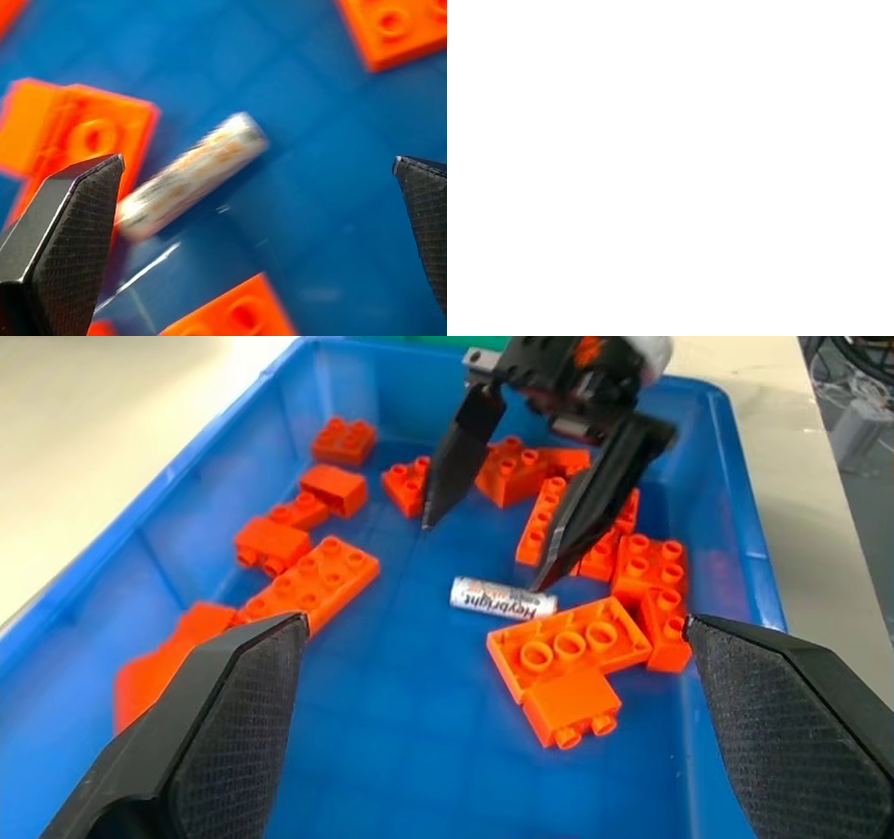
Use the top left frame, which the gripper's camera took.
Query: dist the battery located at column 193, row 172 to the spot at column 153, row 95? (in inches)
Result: about 1.5in
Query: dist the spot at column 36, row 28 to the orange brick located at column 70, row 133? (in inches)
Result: about 2.5in
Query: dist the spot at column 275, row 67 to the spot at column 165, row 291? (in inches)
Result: about 3.1in
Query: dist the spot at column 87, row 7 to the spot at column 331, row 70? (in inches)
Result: about 3.9in
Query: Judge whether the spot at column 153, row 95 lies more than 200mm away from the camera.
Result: no
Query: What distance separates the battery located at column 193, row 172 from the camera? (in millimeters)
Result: about 115mm
